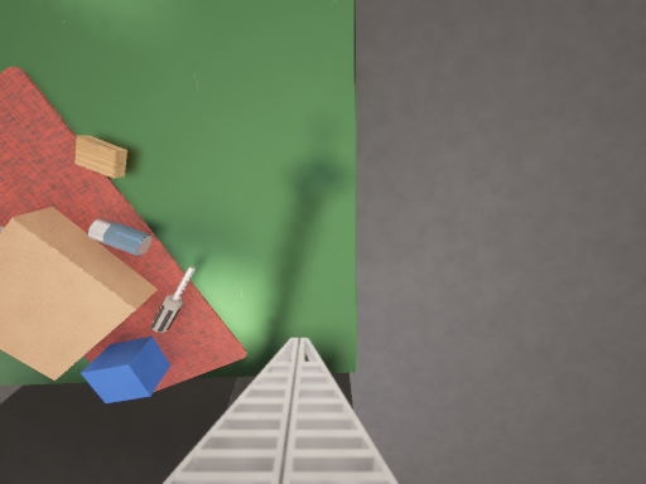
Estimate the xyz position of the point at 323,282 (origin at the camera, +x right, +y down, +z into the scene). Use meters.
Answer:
(0.001, 0.052, 0.322)

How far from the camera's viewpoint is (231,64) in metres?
0.23

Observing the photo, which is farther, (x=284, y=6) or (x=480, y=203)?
(x=480, y=203)

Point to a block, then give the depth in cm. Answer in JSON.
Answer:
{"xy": [100, 156], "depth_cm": 24.5}

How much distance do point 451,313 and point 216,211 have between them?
4.734 ft

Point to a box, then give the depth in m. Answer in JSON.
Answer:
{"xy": [59, 291], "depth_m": 0.276}

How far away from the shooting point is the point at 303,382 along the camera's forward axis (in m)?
0.09

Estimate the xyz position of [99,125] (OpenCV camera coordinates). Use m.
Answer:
(-0.221, -0.115, 0.252)

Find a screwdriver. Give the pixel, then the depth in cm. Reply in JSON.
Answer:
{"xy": [170, 305], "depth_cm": 30.8}

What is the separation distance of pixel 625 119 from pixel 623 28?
32.3 cm

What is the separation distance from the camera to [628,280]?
1312 mm

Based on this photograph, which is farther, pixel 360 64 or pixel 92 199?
pixel 360 64

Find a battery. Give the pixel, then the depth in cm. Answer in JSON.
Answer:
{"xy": [120, 236], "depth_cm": 27.0}

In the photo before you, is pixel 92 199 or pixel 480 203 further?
pixel 480 203

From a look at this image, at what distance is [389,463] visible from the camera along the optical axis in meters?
1.95

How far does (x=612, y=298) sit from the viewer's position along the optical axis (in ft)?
4.44

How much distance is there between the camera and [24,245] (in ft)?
0.83

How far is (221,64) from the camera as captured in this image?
0.23 m

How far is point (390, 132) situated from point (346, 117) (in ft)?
2.93

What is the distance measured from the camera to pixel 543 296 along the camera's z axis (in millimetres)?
1352

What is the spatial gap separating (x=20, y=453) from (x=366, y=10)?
1.61m
